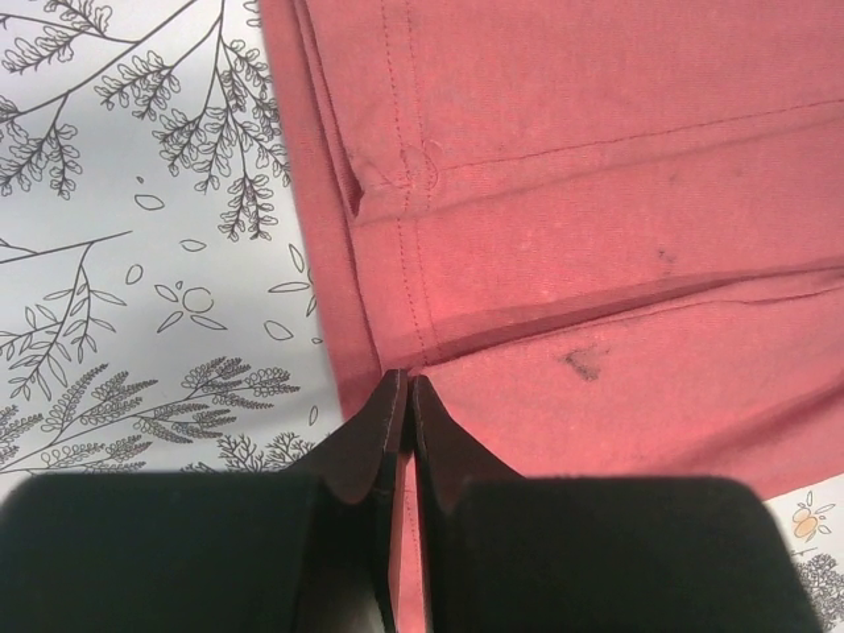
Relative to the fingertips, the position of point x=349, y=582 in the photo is lower.
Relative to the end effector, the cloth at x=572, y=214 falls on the right.
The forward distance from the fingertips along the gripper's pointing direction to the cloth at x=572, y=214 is 47 mm.
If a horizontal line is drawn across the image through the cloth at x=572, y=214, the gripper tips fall below it.
